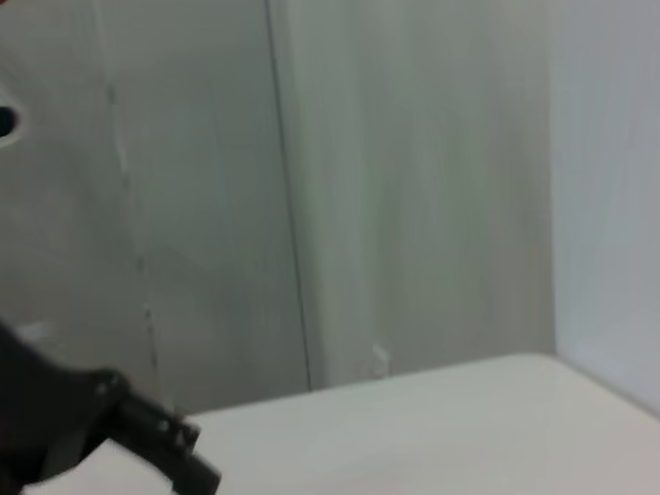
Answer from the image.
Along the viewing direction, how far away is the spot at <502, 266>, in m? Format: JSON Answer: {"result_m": 1.0}
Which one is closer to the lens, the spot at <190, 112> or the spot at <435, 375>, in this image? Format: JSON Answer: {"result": "spot at <435, 375>"}
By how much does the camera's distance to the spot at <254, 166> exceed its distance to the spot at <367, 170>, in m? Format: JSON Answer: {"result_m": 0.5}
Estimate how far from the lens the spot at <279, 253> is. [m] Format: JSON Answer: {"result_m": 1.9}
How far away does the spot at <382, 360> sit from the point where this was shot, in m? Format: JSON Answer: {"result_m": 1.5}
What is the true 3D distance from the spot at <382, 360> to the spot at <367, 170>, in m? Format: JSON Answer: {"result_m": 0.3}
